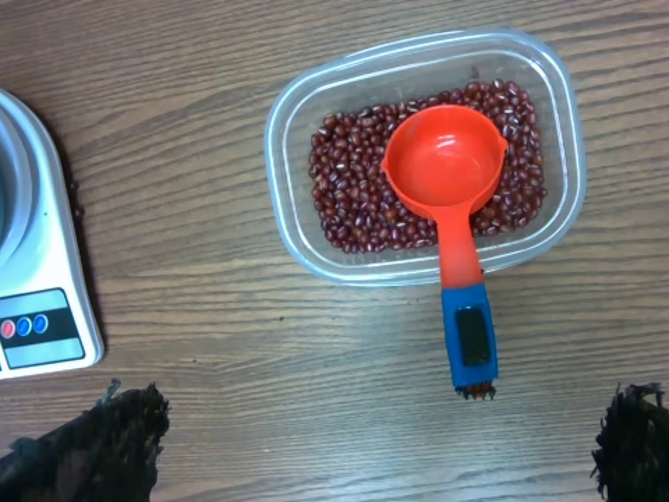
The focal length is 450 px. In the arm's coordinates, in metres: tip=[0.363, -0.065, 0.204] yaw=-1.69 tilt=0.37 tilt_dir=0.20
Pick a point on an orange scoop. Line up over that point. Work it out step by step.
Orange scoop: at (448, 161)
Going straight down, the gripper lands at: (428, 277)
Gap right in the image ≈ 0.012 m
Gap up in the image ≈ 0.074 m
Image right, in the arm's axes = (cos(yaw), sin(yaw)) = (cos(-1.69), sin(-1.69)) = (-0.119, -0.993)
Image up, in the arm's axes = (-sin(yaw), cos(yaw)) = (0.993, -0.119)
Move = gap right * image right + gap up * image up = 0.012 * (-0.119, -0.993) + 0.074 * (0.993, -0.119) = (0.072, -0.021) m
Goal = tip + move = (0.363, -0.065) + (0.072, -0.021) = (0.435, -0.086) m
Length of the move = sqrt(0.072^2 + (-0.021)^2) = 0.075 m
Lined up already (within 0.02 m)? 0.075 >= 0.02, so no
